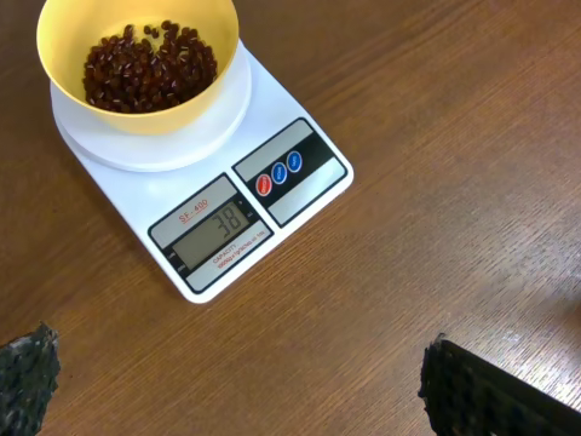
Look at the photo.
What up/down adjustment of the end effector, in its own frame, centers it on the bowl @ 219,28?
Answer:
Nudge it 0.071 metres up.
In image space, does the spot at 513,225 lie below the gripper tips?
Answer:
No.
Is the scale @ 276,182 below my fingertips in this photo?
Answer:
No.
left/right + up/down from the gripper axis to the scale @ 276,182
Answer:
The gripper should go 0.022 metres right and 0.028 metres down.
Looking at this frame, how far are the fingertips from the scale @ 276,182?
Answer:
0.196 metres.
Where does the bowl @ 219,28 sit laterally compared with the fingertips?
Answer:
About 0.017 metres left, I think.
